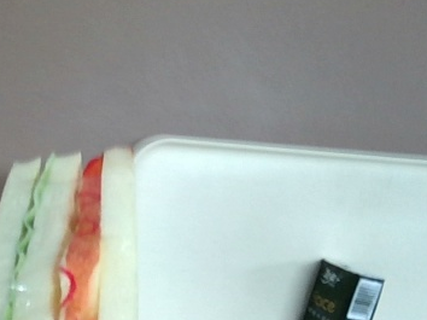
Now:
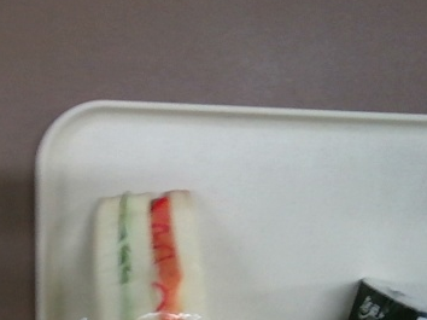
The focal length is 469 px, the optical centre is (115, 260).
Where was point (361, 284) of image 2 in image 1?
[322, 261]
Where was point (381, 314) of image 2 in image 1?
[337, 279]
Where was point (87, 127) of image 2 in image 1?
[152, 152]
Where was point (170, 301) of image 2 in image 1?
moved
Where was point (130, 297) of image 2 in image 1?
moved
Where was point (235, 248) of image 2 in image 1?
[244, 236]
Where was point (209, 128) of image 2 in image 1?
[231, 156]
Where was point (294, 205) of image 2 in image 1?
[283, 208]
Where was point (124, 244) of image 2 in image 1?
moved
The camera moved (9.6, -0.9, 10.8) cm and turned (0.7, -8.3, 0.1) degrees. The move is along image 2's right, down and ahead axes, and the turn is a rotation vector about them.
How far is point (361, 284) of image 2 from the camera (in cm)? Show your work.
In image 1: (322, 261)
Lens distortion: small
Corrected for the turn = (322, 261) rotated by (-0.7, 8.3, -0.1) degrees = (409, 267)
Shift in x = 409 - 361 = 48 px
Pixels from centre = 409 - 115 = 294 px
Depth = (focal length · move right - pixels from centre · move ahead) / shift = (469 · 9.6 - 294 · 10.8) / 48 = (4502.4 - 3175.2) / 48 = 1327.2 / 48 = 27.7 cm
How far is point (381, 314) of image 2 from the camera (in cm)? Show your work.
In image 1: (337, 279)
Lens distortion: small
Corrected for the turn = (337, 279) rotated by (-0.7, 8.3, -0.1) degrees = (427, 286)
Shift in x = 427 - 381 = 46 px
Pixels from centre = 427 - 115 = 312 px
Depth = (focal length · move right - pixels from centre · move ahead) / shift = (469 · 9.6 - 312 · 10.8) / 46 = (4502.4 - 3369.6) / 46 = 1132.8 / 46 = 24.6 cm
